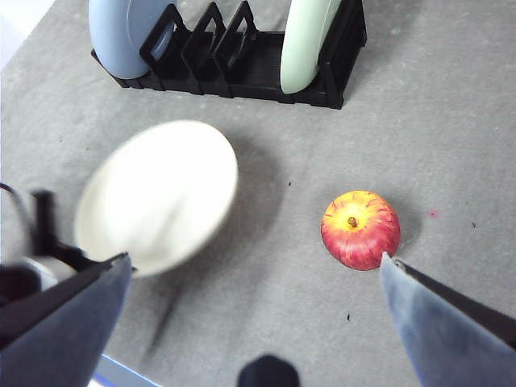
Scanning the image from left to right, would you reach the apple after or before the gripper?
After.
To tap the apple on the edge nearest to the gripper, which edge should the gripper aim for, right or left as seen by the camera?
Left.
